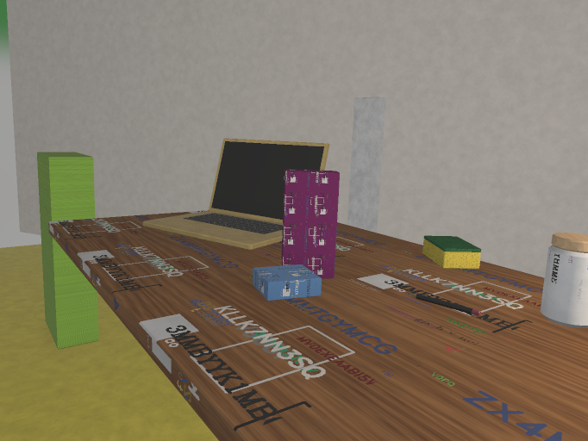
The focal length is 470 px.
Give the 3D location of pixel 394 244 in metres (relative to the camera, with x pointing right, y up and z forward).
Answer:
(0.225, -0.053, 1.055)

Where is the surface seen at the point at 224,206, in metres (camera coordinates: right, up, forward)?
(-0.192, 0.039, 1.292)

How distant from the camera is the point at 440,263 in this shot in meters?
0.89

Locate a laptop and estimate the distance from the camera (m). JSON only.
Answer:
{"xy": [247, 193], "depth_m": 1.254}

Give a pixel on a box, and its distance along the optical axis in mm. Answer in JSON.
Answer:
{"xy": [286, 282], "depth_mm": 676}

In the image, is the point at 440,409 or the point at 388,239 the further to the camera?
the point at 388,239

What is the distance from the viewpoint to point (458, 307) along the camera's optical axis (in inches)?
26.09

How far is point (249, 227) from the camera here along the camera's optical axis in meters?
1.11

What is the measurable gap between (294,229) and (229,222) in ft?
1.39

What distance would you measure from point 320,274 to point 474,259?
1.001 feet

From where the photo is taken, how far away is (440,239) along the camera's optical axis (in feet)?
3.10

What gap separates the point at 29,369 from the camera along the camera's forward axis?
2237mm

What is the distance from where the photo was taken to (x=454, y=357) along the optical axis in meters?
0.52

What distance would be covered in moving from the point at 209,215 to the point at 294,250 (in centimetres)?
52.3

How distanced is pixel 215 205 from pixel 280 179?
0.23 metres

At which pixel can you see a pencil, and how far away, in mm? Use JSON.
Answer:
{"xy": [447, 304], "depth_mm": 673}

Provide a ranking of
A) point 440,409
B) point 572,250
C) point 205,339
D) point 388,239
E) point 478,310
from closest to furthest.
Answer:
point 440,409 < point 205,339 < point 572,250 < point 478,310 < point 388,239

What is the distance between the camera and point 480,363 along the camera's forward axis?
51.4cm

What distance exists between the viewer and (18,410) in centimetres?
192.3

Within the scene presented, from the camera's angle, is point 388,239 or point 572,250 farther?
point 388,239

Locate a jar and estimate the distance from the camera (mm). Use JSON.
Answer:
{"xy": [573, 279], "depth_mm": 608}
